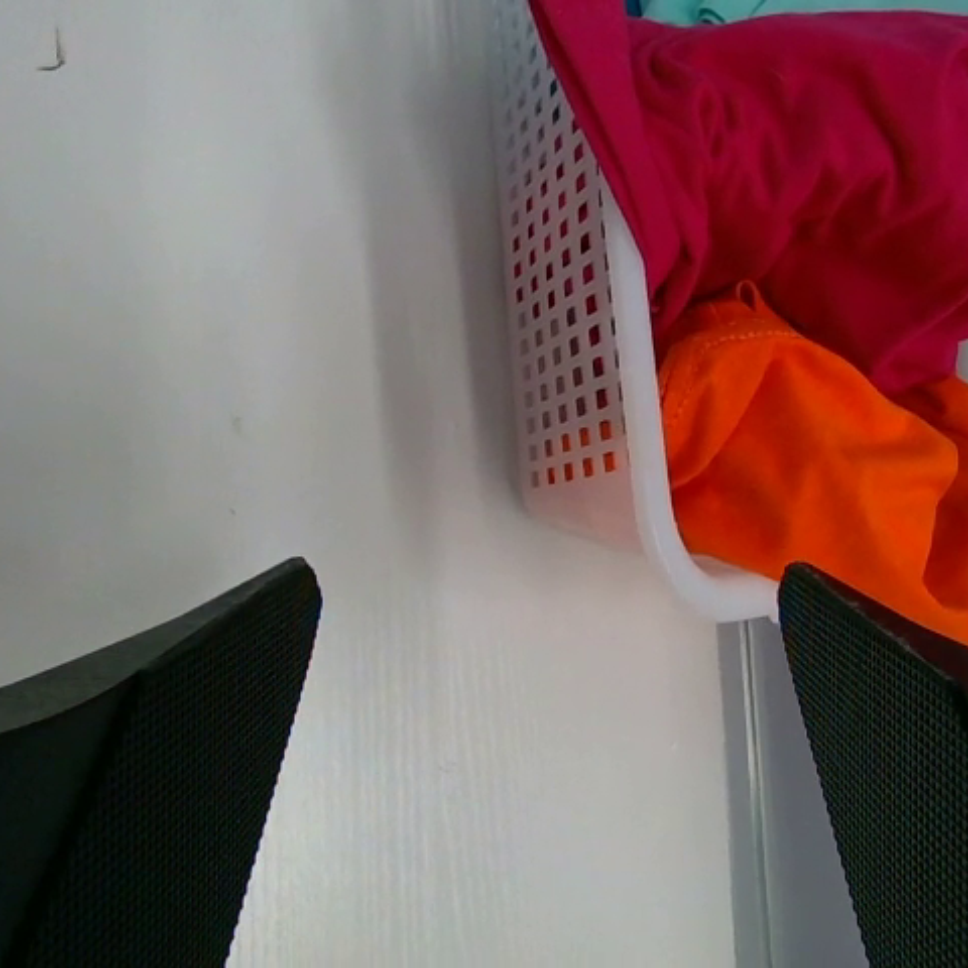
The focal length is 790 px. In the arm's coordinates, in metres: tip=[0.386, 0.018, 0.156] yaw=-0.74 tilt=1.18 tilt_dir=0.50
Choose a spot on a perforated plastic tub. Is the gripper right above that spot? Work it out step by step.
Perforated plastic tub: at (575, 323)
Spot straight below the gripper: (279, 598)
Error right in the image ~ 0.073 m
Error up in the image ~ 0.095 m
Image right, in the arm's axes = (cos(yaw), sin(yaw)) = (cos(-0.74), sin(-0.74)) = (0.738, -0.674)
Image up, in the arm's axes = (-sin(yaw), cos(yaw)) = (0.674, 0.738)
Move = error right * image right + error up * image up = 0.073 * (0.738, -0.674) + 0.095 * (0.674, 0.738) = (0.118, 0.021) m
Target = tip + move = (0.386, 0.018) + (0.118, 0.021) = (0.504, 0.039) m
Distance to move = sqrt(0.118**2 + 0.021**2) = 0.120 m
Lined up (within 0.02 m)? 0.120 >= 0.02, so no
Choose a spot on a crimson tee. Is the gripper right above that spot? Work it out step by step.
Crimson tee: at (837, 182)
Spot straight below the gripper: (279, 598)
Error right in the image ~ 0.121 m
Error up in the image ~ 0.132 m
Image right, in the arm's axes = (cos(yaw), sin(yaw)) = (cos(-0.74), sin(-0.74)) = (0.738, -0.674)
Image up, in the arm's axes = (-sin(yaw), cos(yaw)) = (0.674, 0.738)
Move = error right * image right + error up * image up = 0.121 * (0.738, -0.674) + 0.132 * (0.674, 0.738) = (0.178, 0.016) m
Target = tip + move = (0.386, 0.018) + (0.178, 0.016) = (0.564, 0.034) m
Distance to move = sqrt(0.178**2 + 0.016**2) = 0.179 m
Lined up (within 0.02 m)? 0.179 >= 0.02, so no
